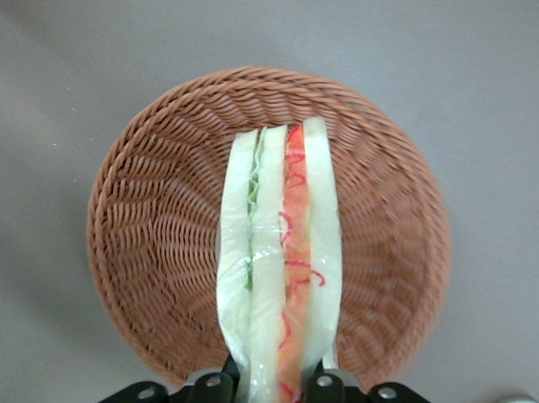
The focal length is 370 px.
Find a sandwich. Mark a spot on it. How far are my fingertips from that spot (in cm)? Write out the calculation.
Where the fingertips would meet: at (280, 352), depth ≈ 16.3 cm
Sandwich: at (279, 286), depth ≈ 13.1 cm
Ahead = object depth − fingertip depth = 13.1 − 16.3 = -3.2 cm
Right of the fingertips ≈ 0.2 cm
Down from the fingertips ≈ -3.4 cm
Distance = √(ahead² + right² + down²) = √((-3.2)² + 0.2² + (-3.4)²) = 4.7 cm
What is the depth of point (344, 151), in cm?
31.1
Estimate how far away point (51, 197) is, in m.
0.353
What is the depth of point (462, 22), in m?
0.293
